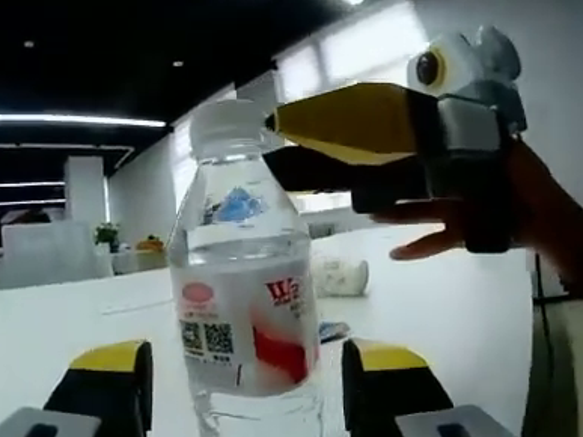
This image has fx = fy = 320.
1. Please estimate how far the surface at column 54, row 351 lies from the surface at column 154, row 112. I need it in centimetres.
469.4 centimetres
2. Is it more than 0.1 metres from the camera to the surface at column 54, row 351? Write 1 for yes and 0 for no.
1
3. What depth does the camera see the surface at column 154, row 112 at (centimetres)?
427.6 centimetres
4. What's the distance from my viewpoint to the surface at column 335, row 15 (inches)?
105.8 inches
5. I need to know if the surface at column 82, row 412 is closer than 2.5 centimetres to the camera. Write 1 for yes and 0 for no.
0
